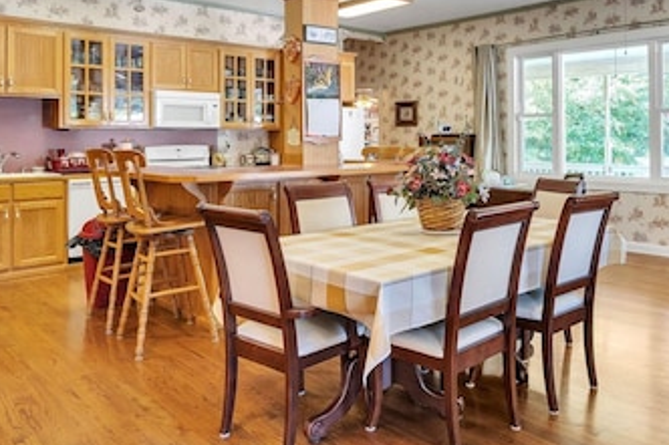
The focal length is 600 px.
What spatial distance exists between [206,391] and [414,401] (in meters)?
0.98

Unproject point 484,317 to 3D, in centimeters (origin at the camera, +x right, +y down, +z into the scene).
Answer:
(58, 35, 225)

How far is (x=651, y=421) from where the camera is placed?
96.3 inches

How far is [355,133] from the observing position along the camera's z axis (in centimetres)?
765

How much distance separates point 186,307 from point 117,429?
1.52 metres

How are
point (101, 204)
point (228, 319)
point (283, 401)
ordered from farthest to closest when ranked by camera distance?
point (101, 204) → point (283, 401) → point (228, 319)

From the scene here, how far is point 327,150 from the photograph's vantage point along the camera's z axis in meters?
4.35

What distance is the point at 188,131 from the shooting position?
685 centimetres

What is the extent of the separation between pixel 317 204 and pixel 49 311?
241 cm

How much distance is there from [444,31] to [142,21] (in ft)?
12.1

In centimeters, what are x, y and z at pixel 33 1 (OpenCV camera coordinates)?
(-277, -210, 581)

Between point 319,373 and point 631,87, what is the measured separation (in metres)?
4.61

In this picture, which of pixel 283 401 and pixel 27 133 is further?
pixel 27 133

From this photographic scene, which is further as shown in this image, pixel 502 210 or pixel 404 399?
pixel 404 399

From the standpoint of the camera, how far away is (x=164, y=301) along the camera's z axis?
4502mm

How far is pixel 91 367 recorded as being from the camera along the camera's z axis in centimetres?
341

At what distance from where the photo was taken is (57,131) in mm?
6163

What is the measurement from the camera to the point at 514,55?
6772mm

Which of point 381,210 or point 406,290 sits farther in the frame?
point 381,210

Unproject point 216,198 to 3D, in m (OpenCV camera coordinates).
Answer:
(-0.66, -0.16, 3.62)

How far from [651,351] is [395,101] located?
5.85 m

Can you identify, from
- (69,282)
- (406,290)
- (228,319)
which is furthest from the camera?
(69,282)

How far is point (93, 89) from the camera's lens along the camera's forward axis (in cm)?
600
